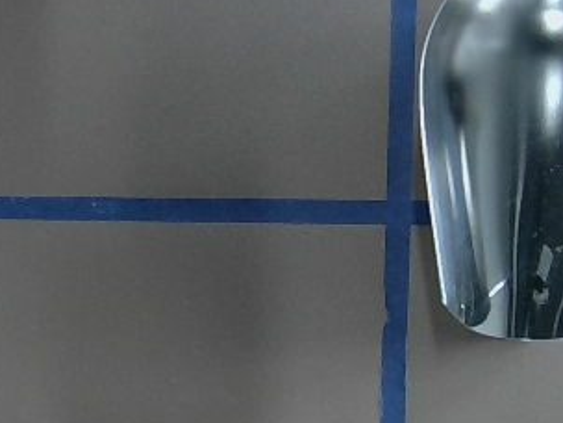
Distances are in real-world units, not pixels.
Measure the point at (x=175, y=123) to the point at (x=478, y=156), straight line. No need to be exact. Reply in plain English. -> The direct distance between the point at (x=175, y=123) and the point at (x=478, y=156) works out to 12 centimeters.
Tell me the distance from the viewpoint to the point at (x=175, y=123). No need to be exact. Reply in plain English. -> Measured from the camera, the point at (x=175, y=123) is 36 centimeters away.
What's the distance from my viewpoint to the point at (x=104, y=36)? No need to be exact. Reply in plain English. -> From the lens, the point at (x=104, y=36) is about 37 centimeters away.
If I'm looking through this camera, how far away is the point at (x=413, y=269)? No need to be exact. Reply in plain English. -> The point at (x=413, y=269) sits 35 centimeters from the camera.
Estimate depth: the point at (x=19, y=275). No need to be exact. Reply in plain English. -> Measured from the camera, the point at (x=19, y=275) is 36 centimeters away.
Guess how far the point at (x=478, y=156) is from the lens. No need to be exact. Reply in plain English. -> Looking through the camera, the point at (x=478, y=156) is about 33 centimeters away.
